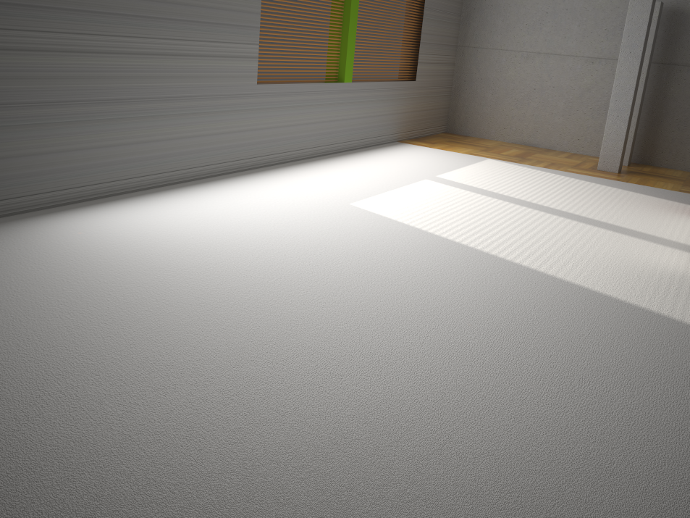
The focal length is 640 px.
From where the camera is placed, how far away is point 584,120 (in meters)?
7.26

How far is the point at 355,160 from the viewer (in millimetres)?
5766

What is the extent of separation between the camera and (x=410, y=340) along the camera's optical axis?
7.96 feet

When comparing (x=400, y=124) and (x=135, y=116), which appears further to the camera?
(x=400, y=124)

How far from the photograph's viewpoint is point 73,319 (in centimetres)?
233

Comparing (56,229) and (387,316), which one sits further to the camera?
(56,229)

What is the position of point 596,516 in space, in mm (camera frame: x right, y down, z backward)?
(611, 622, -1616)

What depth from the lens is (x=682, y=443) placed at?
1949mm

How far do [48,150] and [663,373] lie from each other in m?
3.15

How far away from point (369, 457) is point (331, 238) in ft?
6.16

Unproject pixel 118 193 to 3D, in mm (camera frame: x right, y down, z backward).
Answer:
(-1410, -409, -3947)

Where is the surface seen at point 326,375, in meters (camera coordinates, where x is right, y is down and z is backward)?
(-0.06, 0.38, -2.13)

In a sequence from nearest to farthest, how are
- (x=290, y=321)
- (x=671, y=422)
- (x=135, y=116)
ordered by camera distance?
(x=671, y=422), (x=290, y=321), (x=135, y=116)

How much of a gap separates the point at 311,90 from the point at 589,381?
384cm

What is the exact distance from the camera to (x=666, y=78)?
673 centimetres

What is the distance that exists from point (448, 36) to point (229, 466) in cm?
685

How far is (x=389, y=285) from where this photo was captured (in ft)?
9.63

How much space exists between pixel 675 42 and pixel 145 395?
6744mm

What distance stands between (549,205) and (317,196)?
5.72 ft

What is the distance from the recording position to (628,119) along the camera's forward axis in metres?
6.16

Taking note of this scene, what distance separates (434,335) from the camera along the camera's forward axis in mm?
2481

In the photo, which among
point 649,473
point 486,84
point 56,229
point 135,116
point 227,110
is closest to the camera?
point 649,473

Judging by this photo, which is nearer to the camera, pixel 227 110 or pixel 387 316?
pixel 387 316
